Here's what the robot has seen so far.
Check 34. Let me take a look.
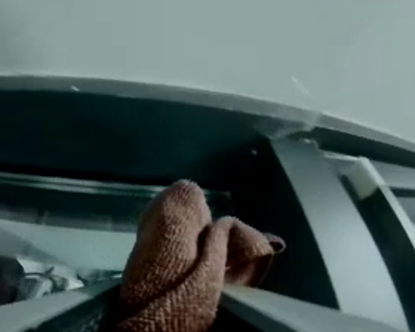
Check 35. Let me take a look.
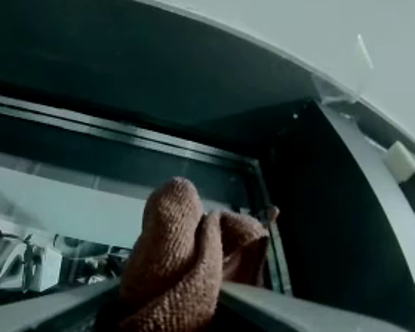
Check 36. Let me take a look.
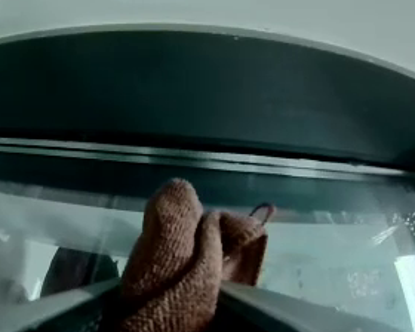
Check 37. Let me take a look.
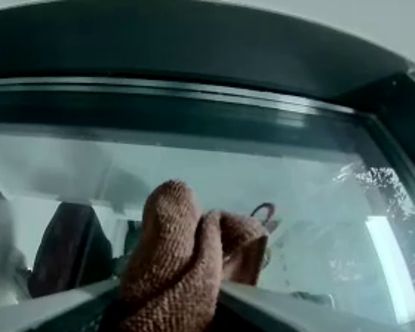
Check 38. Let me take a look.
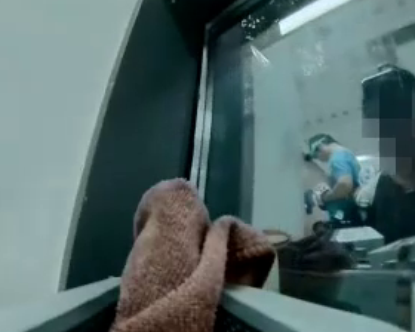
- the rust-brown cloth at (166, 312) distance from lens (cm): 6.5
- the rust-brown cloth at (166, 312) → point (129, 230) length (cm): 13.0
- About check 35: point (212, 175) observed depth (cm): 24.0
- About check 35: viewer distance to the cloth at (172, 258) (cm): 8.1
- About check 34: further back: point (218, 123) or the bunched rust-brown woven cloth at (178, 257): point (218, 123)
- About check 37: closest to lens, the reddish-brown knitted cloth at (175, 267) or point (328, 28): reddish-brown knitted cloth at (175, 267)
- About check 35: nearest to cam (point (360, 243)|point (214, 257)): point (214, 257)
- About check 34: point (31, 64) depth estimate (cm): 15.4
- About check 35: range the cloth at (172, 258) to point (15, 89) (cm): 19.8
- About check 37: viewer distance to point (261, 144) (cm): 37.8
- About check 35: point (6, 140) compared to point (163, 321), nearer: point (163, 321)
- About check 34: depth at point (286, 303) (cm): 7.5
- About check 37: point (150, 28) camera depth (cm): 23.8
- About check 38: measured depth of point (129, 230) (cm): 18.3
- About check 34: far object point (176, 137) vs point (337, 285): point (176, 137)
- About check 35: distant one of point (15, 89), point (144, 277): point (15, 89)
